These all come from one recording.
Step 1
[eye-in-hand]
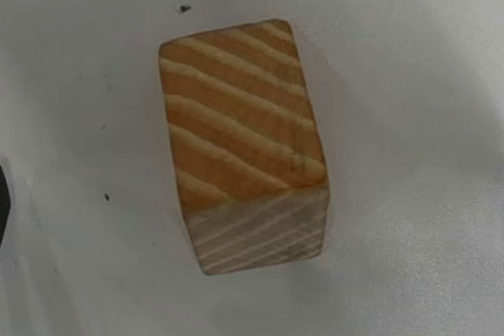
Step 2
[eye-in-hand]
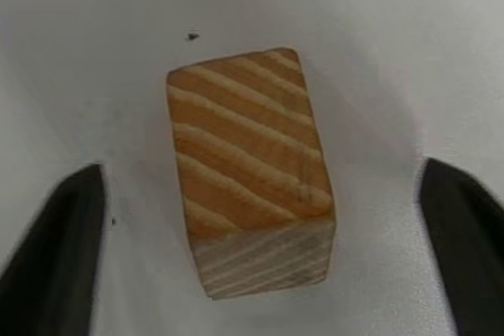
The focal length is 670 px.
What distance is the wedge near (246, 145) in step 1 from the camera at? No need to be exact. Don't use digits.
Eleven centimetres.
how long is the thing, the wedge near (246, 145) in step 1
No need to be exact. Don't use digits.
Five centimetres.
